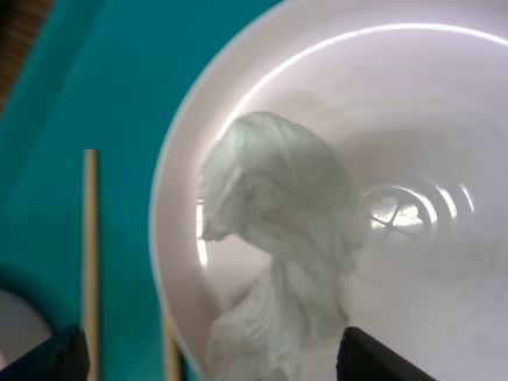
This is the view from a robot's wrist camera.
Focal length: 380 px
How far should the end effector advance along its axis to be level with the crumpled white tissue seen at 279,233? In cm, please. 6.5 centimetres
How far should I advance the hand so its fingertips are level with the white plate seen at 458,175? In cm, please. 6.5 centimetres
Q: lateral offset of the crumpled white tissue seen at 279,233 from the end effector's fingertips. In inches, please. 1.1 inches to the right
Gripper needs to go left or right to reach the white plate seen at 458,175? right
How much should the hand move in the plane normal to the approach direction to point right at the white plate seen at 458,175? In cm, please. 9.4 centimetres to the right, 2.3 centimetres up
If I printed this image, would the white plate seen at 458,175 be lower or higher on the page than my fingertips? higher
